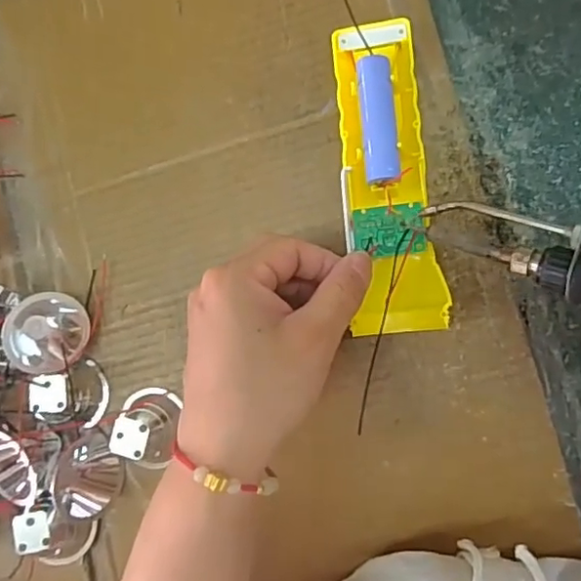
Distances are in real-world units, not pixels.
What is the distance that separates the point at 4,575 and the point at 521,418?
0.29m

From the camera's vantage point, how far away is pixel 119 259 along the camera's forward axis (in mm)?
351

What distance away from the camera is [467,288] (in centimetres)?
30.0

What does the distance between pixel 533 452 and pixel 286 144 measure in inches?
8.27

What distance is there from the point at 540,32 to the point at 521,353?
169 millimetres

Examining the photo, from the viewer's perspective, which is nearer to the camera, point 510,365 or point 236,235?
point 510,365

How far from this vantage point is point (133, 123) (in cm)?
34.7

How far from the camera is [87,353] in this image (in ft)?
1.16

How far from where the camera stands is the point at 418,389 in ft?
1.01

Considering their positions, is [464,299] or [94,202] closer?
[464,299]

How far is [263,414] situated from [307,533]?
12.0 cm

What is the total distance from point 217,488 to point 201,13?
256 mm

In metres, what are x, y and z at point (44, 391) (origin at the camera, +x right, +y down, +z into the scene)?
(-0.131, 0.053, 0.332)

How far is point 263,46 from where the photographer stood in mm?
321

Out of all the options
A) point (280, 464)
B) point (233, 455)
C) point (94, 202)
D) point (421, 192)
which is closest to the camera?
point (233, 455)

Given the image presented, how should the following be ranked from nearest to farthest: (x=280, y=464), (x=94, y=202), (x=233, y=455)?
(x=233, y=455)
(x=280, y=464)
(x=94, y=202)

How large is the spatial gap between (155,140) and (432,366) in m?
0.20

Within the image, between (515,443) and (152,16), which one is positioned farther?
(152,16)

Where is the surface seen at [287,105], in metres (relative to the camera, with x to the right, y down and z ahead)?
(-0.001, -0.104, 0.321)

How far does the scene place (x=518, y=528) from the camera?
300 mm

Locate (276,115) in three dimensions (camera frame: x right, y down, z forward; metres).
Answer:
(-0.007, -0.099, 0.323)

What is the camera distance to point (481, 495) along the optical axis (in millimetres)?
304

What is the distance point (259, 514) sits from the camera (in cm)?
32.6
